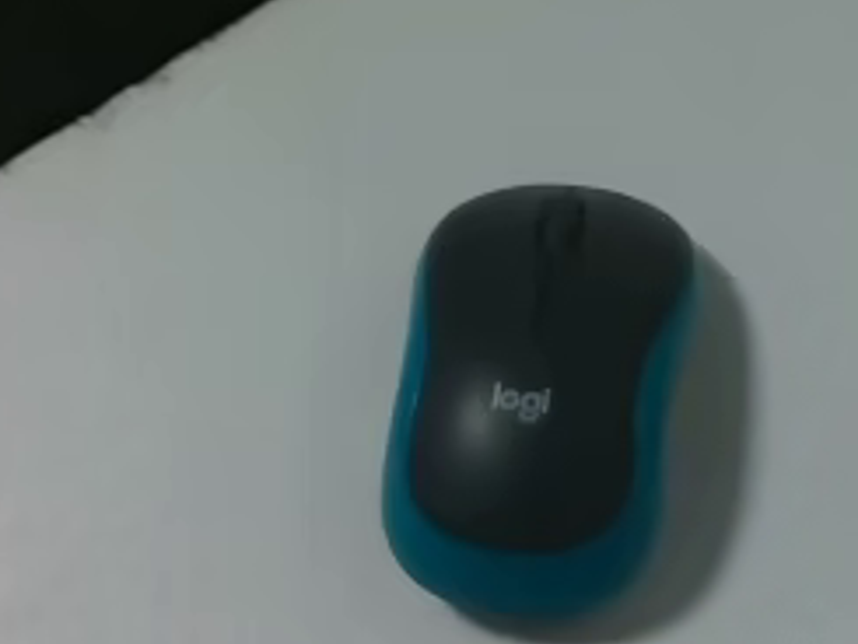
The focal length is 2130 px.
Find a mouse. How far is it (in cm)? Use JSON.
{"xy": [555, 306], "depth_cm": 41.0}
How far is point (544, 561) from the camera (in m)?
0.396
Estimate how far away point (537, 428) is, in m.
0.395
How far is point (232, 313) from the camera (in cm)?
45.7
